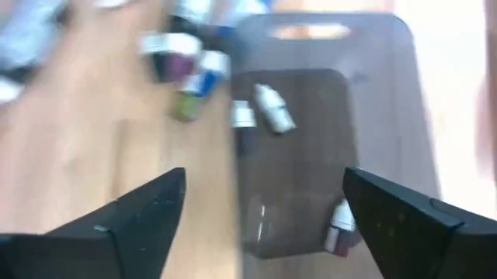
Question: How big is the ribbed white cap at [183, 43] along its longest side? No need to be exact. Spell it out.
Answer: One inch

